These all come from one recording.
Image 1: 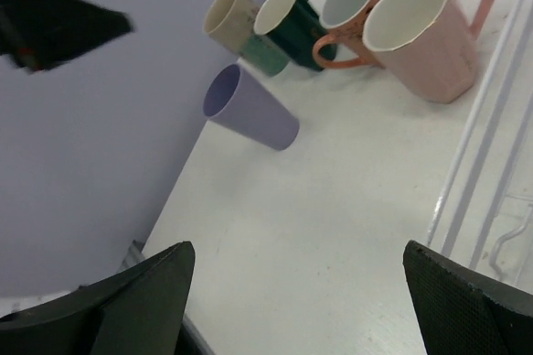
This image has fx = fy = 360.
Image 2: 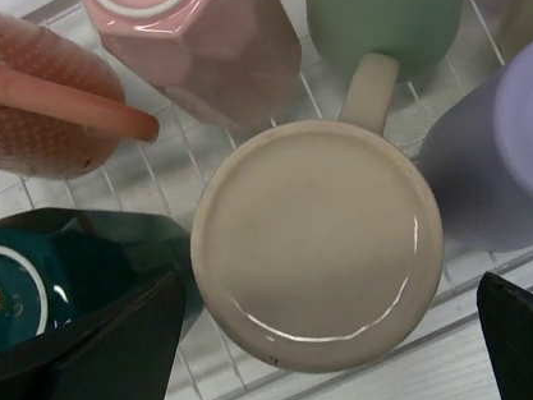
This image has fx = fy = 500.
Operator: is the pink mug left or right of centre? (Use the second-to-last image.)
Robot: right
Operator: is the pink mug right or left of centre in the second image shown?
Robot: left
